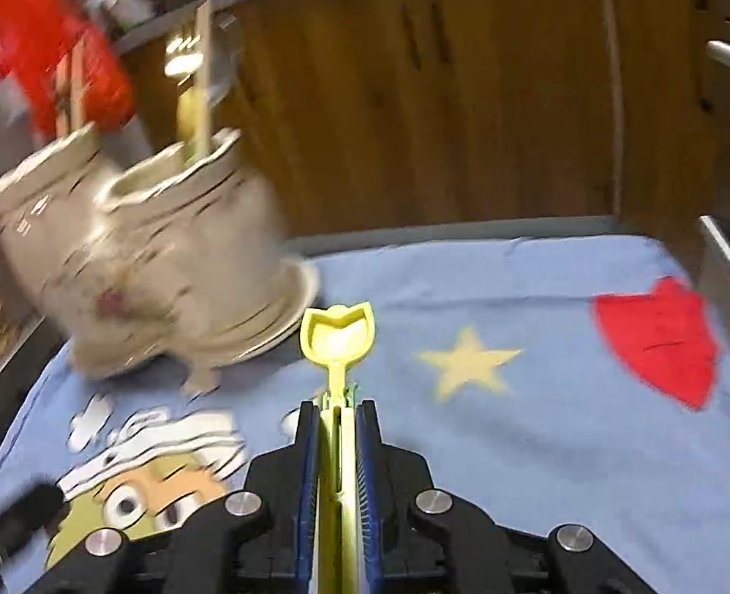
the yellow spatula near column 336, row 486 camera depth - 10.7 cm.
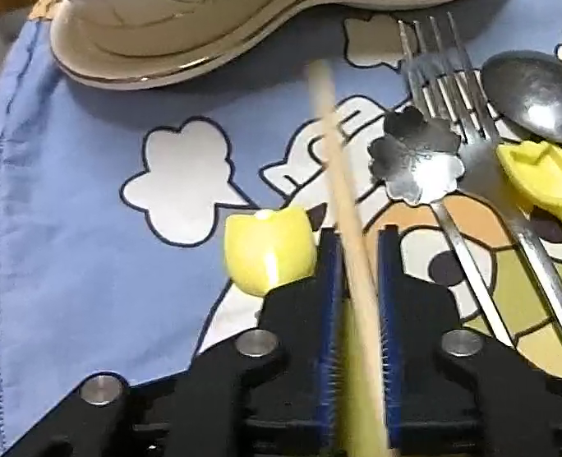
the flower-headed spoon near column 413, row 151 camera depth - 14.4 cm.
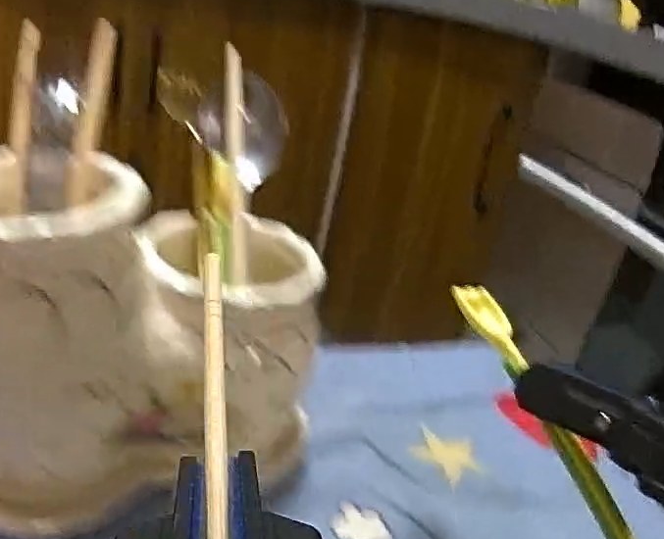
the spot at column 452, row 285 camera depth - 85.5 cm.
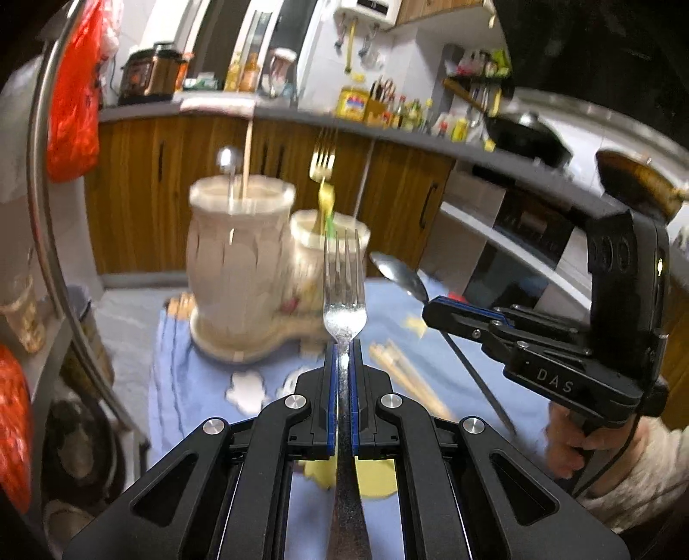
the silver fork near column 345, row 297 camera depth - 15.6 cm.
